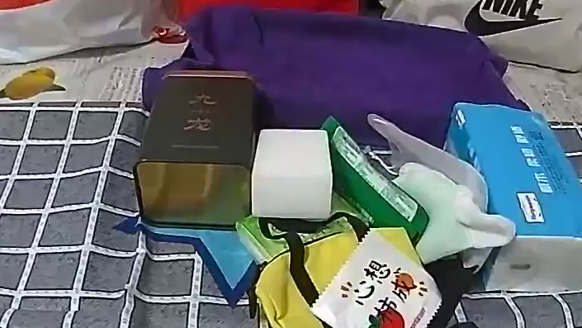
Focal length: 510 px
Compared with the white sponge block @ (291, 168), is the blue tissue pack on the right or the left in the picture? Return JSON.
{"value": "right"}
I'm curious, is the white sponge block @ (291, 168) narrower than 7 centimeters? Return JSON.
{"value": true}
